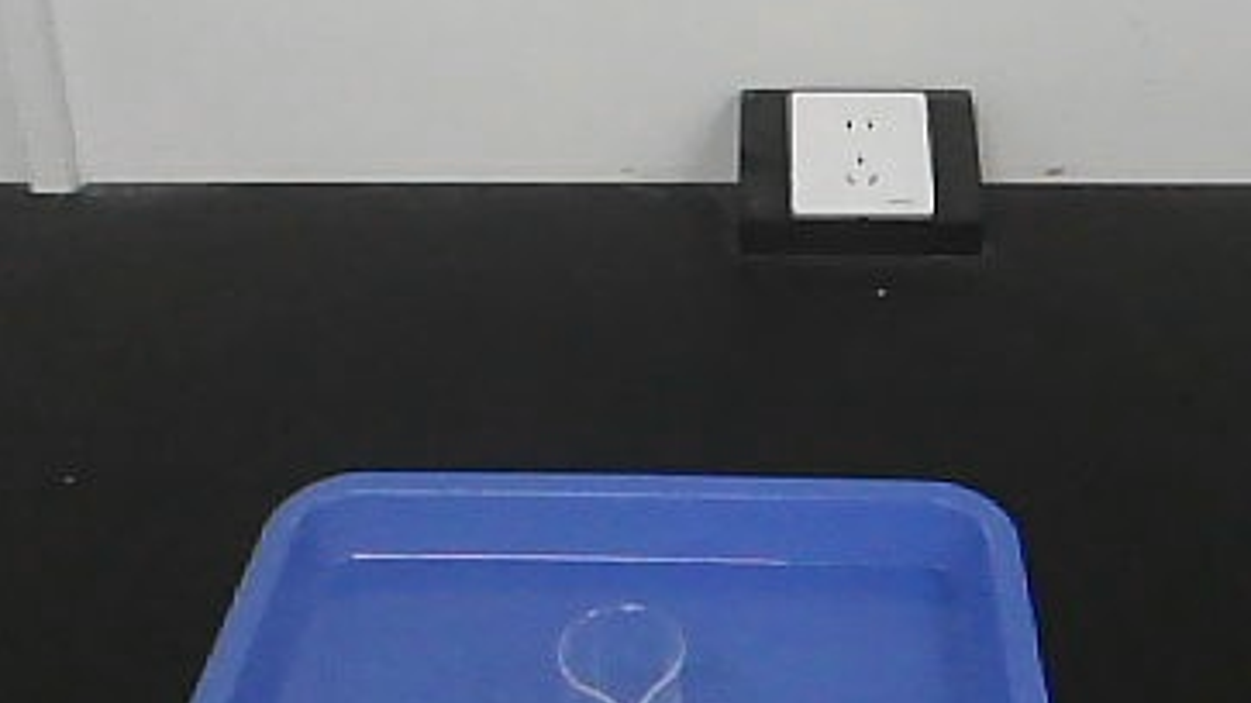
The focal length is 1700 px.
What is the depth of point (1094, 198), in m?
1.084
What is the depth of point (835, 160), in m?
1.021
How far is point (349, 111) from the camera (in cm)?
107.1
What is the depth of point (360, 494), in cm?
77.4
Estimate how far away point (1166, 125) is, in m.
1.076
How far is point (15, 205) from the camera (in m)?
1.078
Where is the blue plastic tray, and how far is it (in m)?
(398, 649), 0.725 m
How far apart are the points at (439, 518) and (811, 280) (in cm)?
30.0
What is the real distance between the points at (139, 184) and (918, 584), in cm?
60.2
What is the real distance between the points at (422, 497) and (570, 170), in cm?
34.9
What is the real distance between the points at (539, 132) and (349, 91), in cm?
12.2
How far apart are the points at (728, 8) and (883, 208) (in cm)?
15.9
